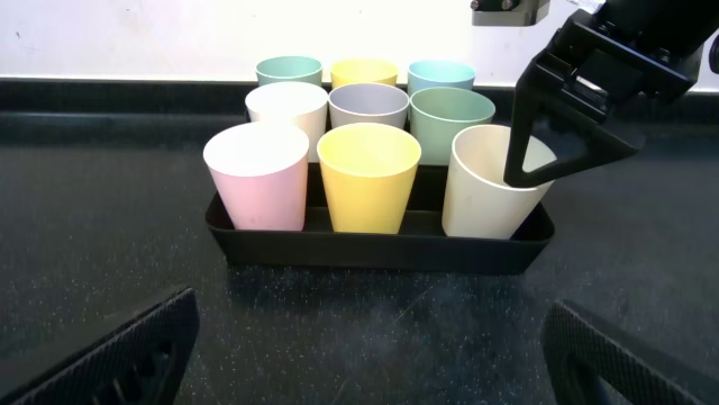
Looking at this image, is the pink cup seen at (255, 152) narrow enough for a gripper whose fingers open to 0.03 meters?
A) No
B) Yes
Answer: A
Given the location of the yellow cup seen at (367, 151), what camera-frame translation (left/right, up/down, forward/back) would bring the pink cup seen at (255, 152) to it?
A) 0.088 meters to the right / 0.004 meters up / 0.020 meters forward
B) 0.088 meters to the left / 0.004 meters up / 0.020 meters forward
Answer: A
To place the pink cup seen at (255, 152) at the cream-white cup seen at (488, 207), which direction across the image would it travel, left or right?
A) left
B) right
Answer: B
